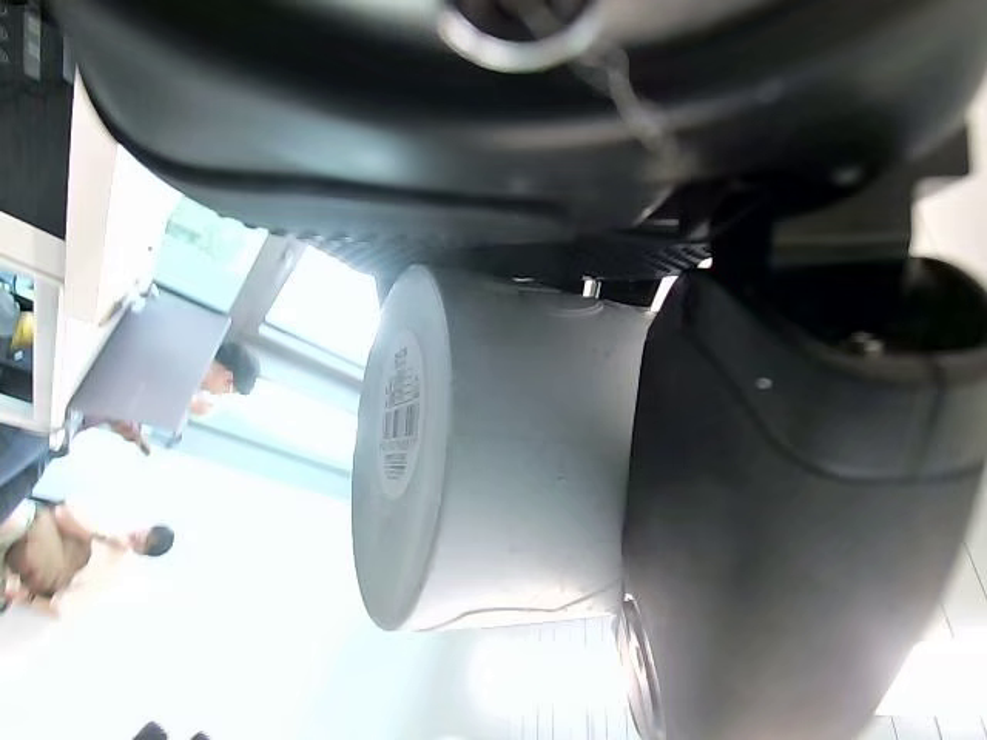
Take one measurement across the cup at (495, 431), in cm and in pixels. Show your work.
Actual size ≈ 5.5 cm
Edges: (472, 623), (514, 285)
Size in the image = √((514 - 472)² + (623 - 285)²) = 341 px
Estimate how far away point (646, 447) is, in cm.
7.1
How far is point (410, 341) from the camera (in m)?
0.080
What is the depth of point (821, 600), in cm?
5.3
